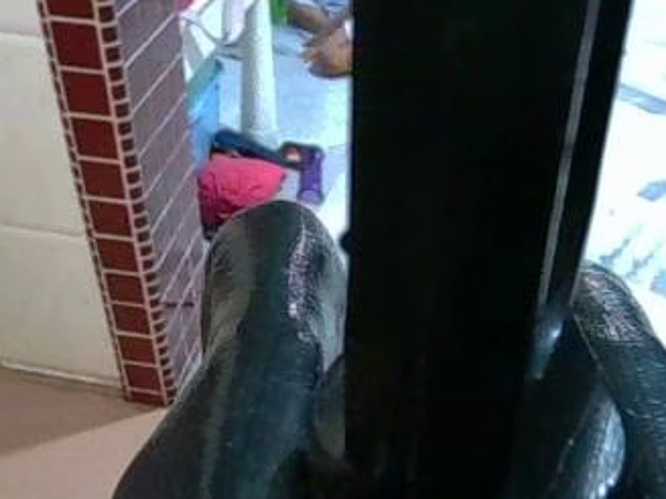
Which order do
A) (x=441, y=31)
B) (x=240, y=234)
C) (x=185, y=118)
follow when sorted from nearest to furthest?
(x=441, y=31) < (x=240, y=234) < (x=185, y=118)

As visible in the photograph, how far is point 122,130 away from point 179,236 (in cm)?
21.5

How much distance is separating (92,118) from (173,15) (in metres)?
0.162

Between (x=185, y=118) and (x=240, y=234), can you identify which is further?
(x=185, y=118)

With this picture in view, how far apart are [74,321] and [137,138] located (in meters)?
0.304

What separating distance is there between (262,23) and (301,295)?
4.531 ft

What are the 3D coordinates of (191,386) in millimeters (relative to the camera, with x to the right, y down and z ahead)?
(-12, 11, 69)

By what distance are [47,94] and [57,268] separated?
240 mm

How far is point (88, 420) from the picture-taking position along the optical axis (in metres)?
1.066

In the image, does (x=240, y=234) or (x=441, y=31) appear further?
(x=240, y=234)

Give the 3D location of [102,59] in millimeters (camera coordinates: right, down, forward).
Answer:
(-214, -177, 780)

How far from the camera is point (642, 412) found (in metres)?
0.065

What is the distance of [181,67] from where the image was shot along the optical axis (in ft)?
3.107

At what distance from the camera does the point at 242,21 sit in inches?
49.78

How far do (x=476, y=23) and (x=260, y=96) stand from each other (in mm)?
1455

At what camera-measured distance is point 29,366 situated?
1.123 m

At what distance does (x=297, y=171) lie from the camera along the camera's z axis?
59.24 inches

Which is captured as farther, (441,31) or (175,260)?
(175,260)

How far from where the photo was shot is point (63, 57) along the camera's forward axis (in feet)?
2.591

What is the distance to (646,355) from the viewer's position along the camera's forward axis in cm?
7.1

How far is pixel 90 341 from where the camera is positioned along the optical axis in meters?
1.057

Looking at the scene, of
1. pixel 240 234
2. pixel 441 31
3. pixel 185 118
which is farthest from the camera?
pixel 185 118

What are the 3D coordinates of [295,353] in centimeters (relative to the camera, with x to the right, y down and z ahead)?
(-0.3, 0.9, 6.9)
